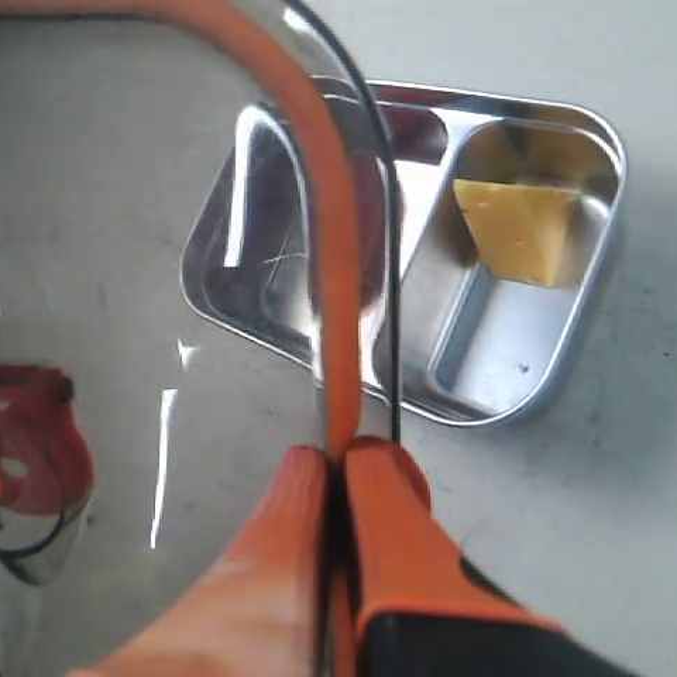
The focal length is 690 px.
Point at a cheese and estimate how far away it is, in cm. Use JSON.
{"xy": [515, 222], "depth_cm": 32.4}
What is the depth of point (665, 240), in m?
0.327
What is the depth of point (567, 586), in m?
0.301
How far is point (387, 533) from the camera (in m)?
0.086
